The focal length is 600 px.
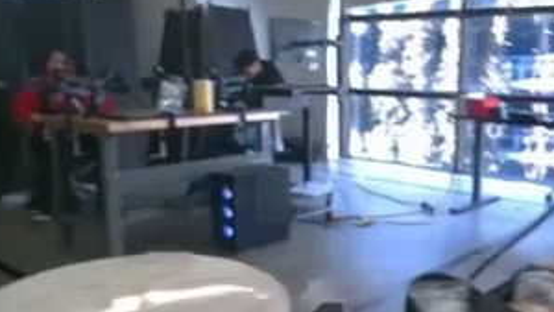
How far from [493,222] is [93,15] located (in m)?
3.760

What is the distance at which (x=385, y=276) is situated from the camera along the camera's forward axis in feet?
10.683

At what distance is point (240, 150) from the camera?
14.125 ft

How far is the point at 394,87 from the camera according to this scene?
5.665 metres

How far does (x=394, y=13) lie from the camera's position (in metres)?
5.666

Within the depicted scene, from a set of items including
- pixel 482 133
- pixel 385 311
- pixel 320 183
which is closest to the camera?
pixel 385 311

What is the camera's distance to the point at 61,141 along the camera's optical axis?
155.27 inches

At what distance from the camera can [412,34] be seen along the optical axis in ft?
18.119

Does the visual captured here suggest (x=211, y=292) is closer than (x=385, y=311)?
Yes

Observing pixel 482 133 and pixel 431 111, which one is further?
pixel 431 111

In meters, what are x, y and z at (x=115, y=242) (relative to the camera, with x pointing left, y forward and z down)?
(0.936, 3.656, 0.519)

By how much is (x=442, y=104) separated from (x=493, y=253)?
2092mm

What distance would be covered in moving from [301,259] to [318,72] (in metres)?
1.700

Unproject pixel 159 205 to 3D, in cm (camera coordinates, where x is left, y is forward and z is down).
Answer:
(85.2, 460.4, 38.0)

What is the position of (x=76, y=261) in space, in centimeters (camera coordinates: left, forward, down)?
(121.8, 384.5, 65.8)

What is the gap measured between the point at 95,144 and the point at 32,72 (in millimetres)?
1883

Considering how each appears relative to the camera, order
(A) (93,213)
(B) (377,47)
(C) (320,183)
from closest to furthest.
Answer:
(A) (93,213), (C) (320,183), (B) (377,47)

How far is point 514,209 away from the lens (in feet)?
15.056

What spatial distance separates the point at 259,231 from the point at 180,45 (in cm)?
165.2

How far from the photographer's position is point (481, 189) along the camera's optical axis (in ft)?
16.092

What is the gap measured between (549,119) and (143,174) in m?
2.901

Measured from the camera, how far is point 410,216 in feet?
14.755

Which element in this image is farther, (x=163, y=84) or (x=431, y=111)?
(x=431, y=111)
